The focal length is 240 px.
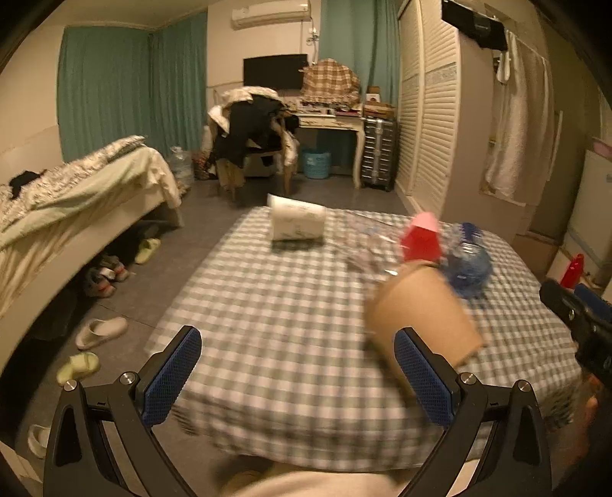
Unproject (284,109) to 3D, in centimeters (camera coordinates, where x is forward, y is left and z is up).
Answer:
(142.3, 9.3, 108.4)

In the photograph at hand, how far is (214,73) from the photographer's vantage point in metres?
2.015

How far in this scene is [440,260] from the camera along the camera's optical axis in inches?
11.12

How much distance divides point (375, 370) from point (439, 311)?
0.078m

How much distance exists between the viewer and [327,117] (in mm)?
1793

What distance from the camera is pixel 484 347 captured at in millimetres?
181

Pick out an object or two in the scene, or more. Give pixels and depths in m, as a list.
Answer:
- white printed cup [297, 222]: 0.325 m
- blue bottle [467, 268]: 0.233 m
- red faceted box [421, 239]: 0.279 m

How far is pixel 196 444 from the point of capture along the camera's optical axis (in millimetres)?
476

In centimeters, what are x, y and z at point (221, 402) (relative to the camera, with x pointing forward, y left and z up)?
(16.0, 6.2, -11.5)

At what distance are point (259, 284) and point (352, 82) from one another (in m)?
2.427

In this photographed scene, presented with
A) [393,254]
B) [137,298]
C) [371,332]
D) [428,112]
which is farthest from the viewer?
[428,112]

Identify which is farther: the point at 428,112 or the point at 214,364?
the point at 428,112

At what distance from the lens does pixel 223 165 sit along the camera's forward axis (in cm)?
168.2

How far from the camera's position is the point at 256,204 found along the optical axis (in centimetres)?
177.5

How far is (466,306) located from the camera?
232 millimetres

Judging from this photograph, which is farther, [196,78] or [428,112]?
[196,78]

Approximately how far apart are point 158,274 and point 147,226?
0.570m

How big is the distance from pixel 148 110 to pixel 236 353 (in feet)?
11.726
